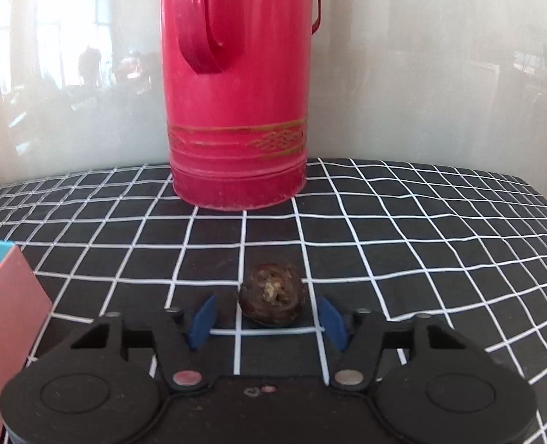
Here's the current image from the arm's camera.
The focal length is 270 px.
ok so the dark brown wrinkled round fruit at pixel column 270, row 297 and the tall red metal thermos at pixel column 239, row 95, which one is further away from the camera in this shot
tall red metal thermos

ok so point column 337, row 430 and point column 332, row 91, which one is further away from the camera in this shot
point column 332, row 91

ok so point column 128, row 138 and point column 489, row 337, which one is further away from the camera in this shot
point column 128, row 138

